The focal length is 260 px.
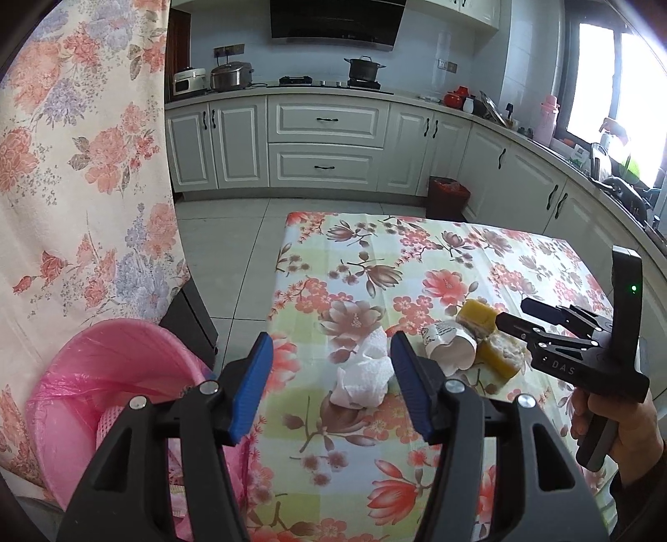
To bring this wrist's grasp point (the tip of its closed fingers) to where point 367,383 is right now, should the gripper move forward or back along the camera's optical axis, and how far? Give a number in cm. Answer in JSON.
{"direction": "forward", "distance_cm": 8.4}

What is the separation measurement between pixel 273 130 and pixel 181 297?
1231 mm

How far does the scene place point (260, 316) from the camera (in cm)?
104.3

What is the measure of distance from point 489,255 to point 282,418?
453 millimetres

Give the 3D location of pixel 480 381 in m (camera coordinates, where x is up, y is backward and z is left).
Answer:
(-0.130, -0.255, -0.181)

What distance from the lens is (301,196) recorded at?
68.44 inches

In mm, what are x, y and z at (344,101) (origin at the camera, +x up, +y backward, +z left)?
(1034, -1281, -75)

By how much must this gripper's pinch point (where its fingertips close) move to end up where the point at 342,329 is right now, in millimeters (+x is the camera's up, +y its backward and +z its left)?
(-31, -176, -12)

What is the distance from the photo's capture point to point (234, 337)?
0.958 meters

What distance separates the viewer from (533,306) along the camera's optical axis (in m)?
0.224

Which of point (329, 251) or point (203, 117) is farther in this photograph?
point (203, 117)

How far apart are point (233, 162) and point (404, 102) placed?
1.175 meters

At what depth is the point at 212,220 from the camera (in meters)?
1.533

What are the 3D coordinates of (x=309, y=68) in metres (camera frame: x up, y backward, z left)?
(1.556, -1.478, 0.169)

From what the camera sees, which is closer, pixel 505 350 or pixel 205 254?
pixel 505 350

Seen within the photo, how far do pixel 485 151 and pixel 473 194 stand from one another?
0.997 ft

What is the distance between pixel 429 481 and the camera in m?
0.177

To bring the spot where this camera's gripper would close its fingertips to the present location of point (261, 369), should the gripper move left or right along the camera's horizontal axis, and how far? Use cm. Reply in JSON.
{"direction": "left", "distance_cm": 3.0}

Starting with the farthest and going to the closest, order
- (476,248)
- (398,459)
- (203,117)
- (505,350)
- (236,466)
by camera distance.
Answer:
(203,117)
(476,248)
(505,350)
(398,459)
(236,466)

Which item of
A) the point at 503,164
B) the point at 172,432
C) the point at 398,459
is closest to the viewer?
the point at 172,432

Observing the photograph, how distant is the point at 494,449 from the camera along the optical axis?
0.192 m

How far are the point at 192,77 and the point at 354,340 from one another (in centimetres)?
198.0

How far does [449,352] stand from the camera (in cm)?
23.9

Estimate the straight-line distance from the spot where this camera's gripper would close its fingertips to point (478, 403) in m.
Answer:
0.081

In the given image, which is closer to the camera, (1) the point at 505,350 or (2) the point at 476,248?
(1) the point at 505,350

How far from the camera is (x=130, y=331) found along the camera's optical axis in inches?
7.93

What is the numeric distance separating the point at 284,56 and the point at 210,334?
1947 mm
